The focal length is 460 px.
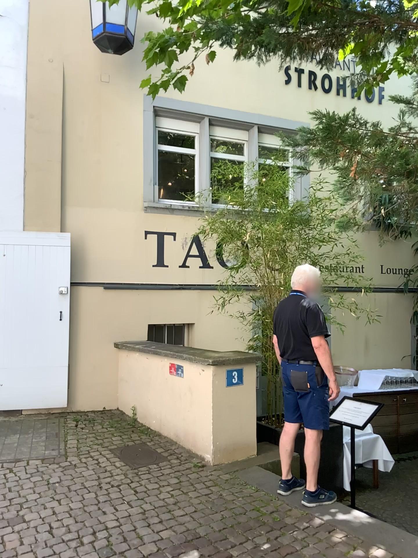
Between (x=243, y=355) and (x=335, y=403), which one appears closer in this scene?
(x=335, y=403)

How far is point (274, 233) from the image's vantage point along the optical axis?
15.9ft

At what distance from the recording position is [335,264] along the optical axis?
499cm

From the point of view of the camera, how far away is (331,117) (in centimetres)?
220

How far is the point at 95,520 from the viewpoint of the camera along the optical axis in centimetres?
312

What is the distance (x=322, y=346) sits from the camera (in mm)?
3348

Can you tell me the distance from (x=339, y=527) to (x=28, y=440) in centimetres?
312

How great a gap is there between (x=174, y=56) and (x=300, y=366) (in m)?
3.07

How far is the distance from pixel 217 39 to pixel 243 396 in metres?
3.21

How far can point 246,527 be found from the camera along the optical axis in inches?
119

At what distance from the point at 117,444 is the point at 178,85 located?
140 inches

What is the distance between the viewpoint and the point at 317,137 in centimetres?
231

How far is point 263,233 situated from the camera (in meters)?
4.92

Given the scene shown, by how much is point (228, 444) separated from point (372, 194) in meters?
2.78

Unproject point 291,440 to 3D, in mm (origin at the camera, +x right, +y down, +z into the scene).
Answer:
(633, 1258, 3592)

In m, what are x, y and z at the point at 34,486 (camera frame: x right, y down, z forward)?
(-1.37, 1.64, 3.65)

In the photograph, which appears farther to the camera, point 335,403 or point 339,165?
point 335,403

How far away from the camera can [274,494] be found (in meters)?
3.53

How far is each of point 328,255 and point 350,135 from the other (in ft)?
8.88

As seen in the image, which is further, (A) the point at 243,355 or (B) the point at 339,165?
(A) the point at 243,355

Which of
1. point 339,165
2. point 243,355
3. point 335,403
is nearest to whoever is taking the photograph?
point 339,165

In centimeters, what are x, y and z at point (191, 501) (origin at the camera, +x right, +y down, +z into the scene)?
(-13, 164, 340)

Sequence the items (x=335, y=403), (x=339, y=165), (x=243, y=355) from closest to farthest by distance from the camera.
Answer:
1. (x=339, y=165)
2. (x=335, y=403)
3. (x=243, y=355)
